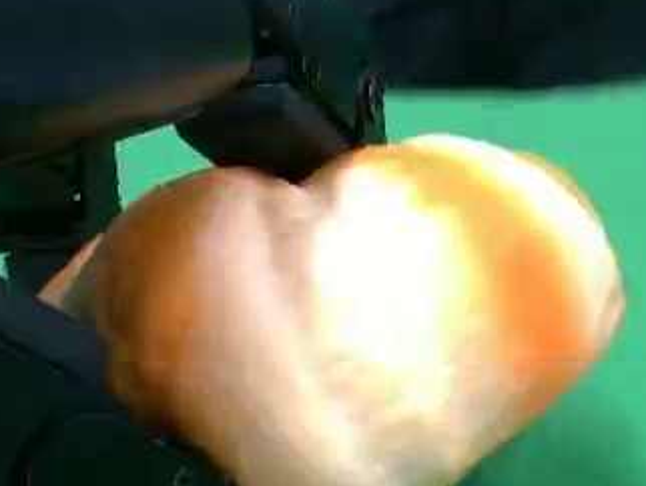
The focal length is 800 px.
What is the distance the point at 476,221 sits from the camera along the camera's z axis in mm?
118

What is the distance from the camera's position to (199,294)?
104 mm

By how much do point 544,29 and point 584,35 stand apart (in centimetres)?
3.4

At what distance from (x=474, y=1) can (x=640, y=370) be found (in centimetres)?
58.5

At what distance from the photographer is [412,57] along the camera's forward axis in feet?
2.450

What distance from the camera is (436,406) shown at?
11.0 centimetres

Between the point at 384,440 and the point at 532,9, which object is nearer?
the point at 384,440

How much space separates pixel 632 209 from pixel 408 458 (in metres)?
0.204

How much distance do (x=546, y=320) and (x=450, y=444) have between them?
24mm

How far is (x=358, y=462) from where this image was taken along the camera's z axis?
0.105 metres

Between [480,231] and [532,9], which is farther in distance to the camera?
[532,9]

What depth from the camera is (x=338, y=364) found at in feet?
0.341

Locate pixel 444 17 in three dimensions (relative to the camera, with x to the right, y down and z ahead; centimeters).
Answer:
(10.7, -20.1, 73.1)

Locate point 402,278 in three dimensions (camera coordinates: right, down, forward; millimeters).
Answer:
(11, 5, 112)

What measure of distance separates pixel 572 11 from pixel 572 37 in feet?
0.072

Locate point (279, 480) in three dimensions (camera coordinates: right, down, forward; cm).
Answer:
(-0.6, 3.2, 10.2)

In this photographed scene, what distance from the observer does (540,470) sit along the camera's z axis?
16.4 centimetres

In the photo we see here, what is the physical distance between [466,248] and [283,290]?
0.029m

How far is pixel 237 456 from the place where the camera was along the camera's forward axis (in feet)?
0.337

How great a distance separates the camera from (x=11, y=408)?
0.082 metres
